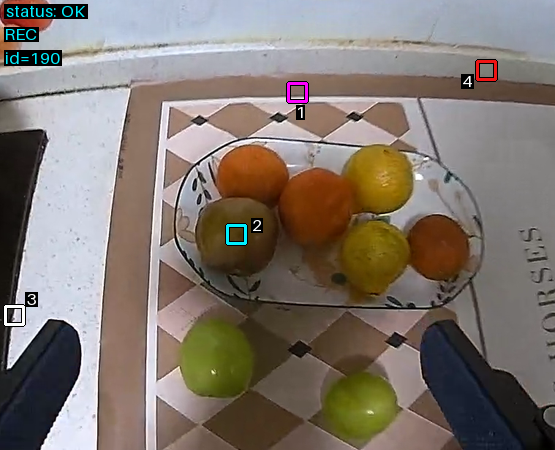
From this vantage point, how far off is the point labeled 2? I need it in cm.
33.4 cm

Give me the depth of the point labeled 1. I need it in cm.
48.7 cm

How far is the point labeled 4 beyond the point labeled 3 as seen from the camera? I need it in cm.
14.9 cm

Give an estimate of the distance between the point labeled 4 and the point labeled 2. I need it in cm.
39.7 cm

